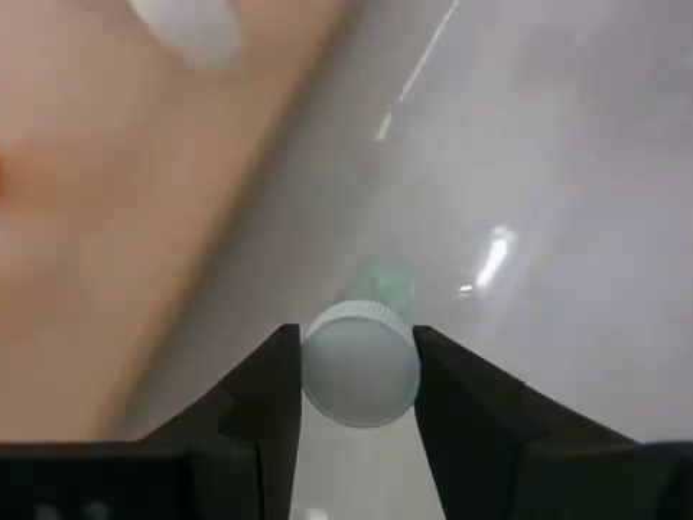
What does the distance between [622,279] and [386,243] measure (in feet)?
0.43

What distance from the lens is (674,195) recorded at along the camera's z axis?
0.866 feet

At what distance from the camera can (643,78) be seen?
264 mm

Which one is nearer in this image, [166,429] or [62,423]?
[166,429]

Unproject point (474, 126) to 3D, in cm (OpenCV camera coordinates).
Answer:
(7.2, -7.6, 27.2)

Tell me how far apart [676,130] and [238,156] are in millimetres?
235

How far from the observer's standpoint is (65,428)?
244mm

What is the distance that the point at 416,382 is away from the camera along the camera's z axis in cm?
9.7

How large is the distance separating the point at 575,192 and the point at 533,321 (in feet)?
0.25

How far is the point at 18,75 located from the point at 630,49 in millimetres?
338

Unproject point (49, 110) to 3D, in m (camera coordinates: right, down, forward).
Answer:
(-0.163, -0.082, 0.246)

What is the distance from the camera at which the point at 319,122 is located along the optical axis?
279 mm

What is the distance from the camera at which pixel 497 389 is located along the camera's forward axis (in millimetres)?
75

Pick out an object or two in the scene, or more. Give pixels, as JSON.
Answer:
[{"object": "clear bottle", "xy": [357, 363]}]

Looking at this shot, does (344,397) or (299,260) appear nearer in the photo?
(344,397)

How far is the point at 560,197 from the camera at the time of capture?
0.27 meters

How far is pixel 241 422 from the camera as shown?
0.203 ft

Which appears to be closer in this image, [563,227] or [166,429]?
[166,429]
